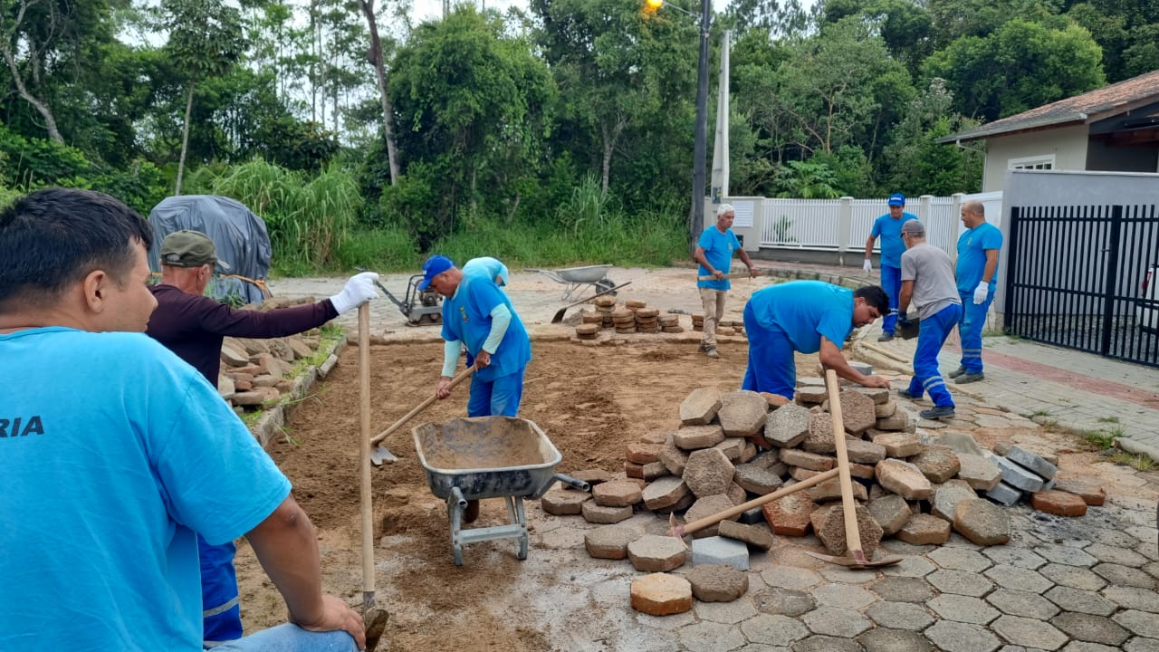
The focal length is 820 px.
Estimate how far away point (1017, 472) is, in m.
5.012
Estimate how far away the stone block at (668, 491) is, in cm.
487.9
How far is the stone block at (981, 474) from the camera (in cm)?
495.1
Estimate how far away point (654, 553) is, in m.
4.219
